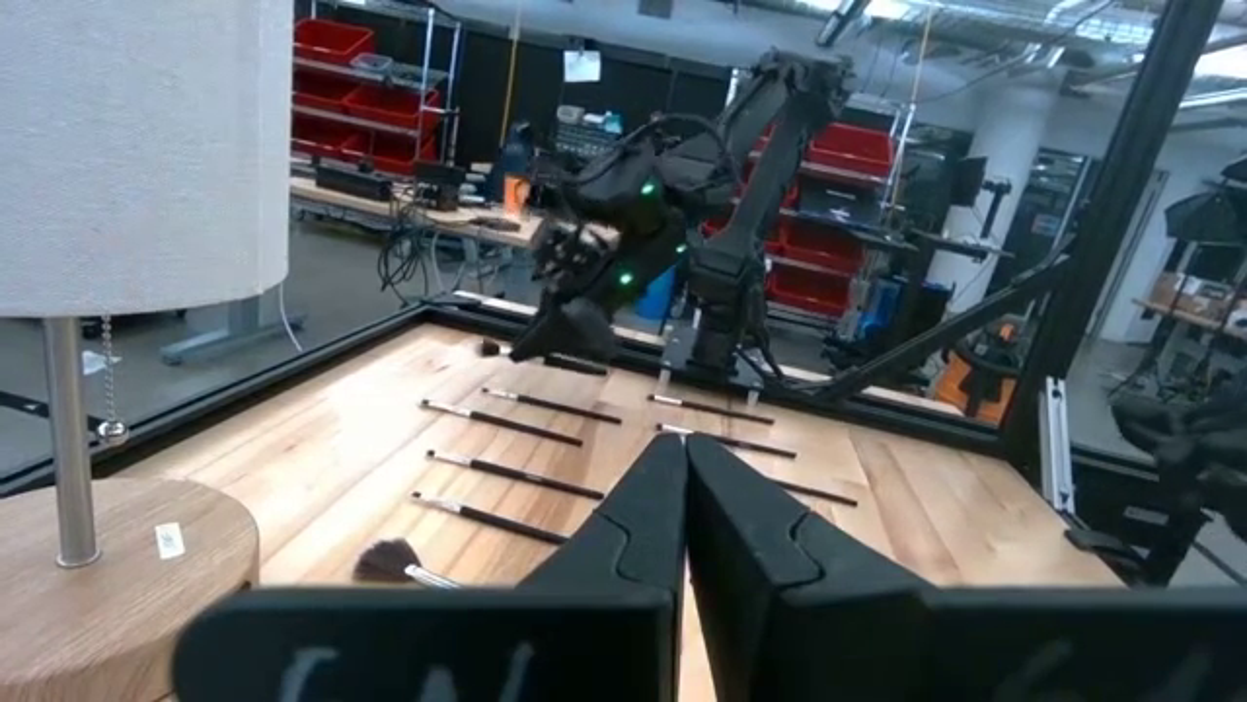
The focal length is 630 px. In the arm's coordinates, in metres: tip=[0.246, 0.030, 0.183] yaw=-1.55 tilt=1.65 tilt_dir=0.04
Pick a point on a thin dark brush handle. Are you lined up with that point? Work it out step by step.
Thin dark brush handle: at (503, 470)
Spot straight below the gripper: below the picture
Gap right in the picture ≈ -0.070 m
Gap up in the picture ≈ 0.341 m
Picture right, in the arm's axes = (cos(yaw), sin(yaw)) = (cos(-1.55), sin(-1.55)) = (0.021, -1.000)
Picture up, in the arm's axes = (-sin(yaw), cos(yaw)) = (1.000, 0.021)
Move = gap right · picture right + gap up · picture up = -0.070 · (0.021, -1.000) + 0.341 · (1.000, 0.021) = (0.340, 0.077) m
New position = tip + move = (0.246, 0.030) + (0.340, 0.077) = (0.586, 0.107) m
Length of the move = √(0.340² + 0.077²) = 0.349 m
Lined up (within 0.02 m)? 0.349 ≥ 0.02, so no
